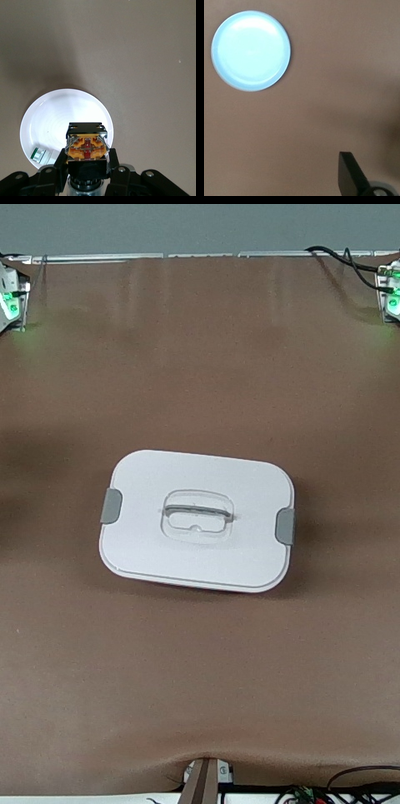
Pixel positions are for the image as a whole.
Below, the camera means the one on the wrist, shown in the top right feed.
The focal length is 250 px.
Q: I'm about to grab the blue plate located at 251,51. How wide is it?
A: About 187 mm
Q: Range to the blue plate located at 251,51?
A: About 587 mm
